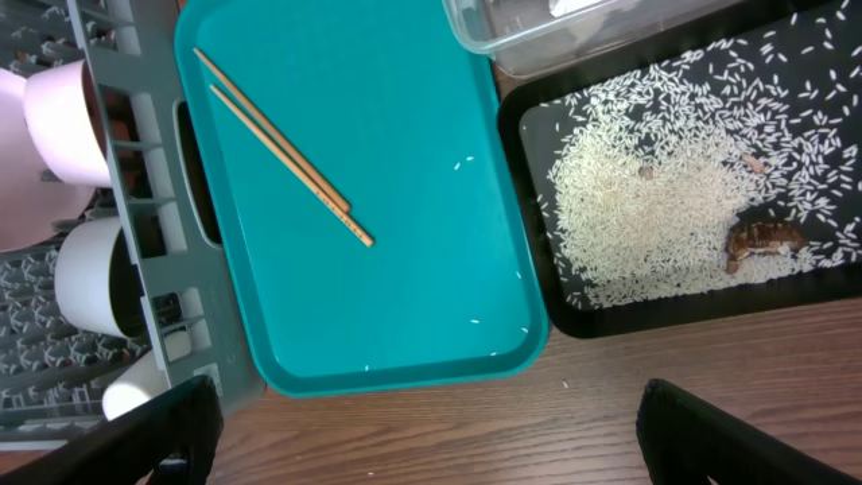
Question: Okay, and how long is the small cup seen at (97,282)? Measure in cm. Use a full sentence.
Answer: Measured along its longest side, the small cup seen at (97,282) is about 9.9 cm.

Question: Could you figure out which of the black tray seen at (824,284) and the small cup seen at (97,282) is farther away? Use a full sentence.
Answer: Between the small cup seen at (97,282) and the black tray seen at (824,284), the one that lies farther from the camera is the small cup.

